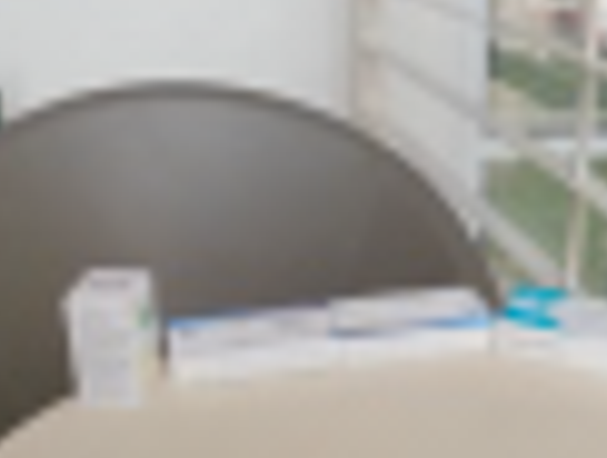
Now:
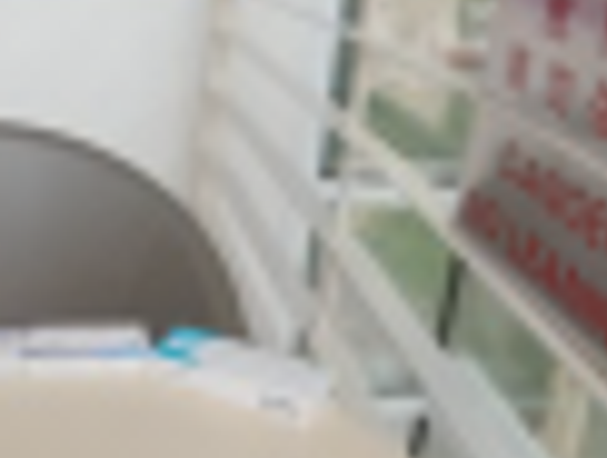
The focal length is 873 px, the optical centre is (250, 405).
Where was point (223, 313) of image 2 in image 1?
[471, 276]
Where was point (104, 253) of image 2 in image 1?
[320, 220]
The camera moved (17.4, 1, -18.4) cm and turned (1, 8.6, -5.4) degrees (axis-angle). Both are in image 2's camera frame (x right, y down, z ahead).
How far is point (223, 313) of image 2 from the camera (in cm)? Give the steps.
Same point in image 1: (471, 276)
Lens distortion: too large to triangulate
Depth by eye ≈ 131.7 cm
